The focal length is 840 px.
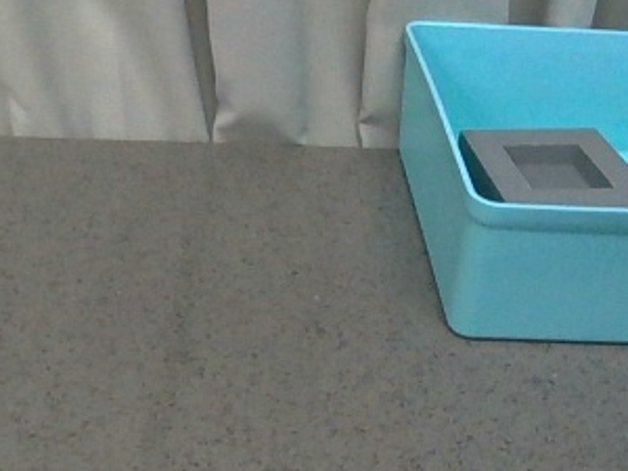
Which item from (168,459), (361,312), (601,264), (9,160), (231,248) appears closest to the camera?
(168,459)

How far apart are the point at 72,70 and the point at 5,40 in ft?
0.179

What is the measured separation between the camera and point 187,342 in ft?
1.580

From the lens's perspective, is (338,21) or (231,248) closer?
(231,248)

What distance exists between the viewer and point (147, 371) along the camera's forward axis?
460mm

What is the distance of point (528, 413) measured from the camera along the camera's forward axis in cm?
46.4

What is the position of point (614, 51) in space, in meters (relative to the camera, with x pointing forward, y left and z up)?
(0.654, -0.226, 0.140)

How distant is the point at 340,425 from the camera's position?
17.46 inches

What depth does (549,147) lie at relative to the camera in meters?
0.535

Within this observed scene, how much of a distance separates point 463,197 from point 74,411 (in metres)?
0.235

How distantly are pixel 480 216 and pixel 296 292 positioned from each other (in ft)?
0.441

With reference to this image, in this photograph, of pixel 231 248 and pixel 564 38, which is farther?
pixel 564 38

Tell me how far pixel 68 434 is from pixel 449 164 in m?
0.260

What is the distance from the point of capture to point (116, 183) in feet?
2.002

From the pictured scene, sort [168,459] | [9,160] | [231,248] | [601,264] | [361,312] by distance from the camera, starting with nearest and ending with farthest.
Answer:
[168,459] → [601,264] → [361,312] → [231,248] → [9,160]

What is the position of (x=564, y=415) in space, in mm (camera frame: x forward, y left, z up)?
(466, -132, -96)

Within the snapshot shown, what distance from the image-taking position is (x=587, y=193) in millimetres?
490

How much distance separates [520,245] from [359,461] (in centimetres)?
14.1

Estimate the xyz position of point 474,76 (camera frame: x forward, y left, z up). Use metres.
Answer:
(0.657, -0.122, 0.123)

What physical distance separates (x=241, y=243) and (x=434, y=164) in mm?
137

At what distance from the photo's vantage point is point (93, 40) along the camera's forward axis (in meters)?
0.617

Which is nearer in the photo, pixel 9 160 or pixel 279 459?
pixel 279 459

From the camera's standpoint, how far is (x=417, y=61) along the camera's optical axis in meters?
0.585
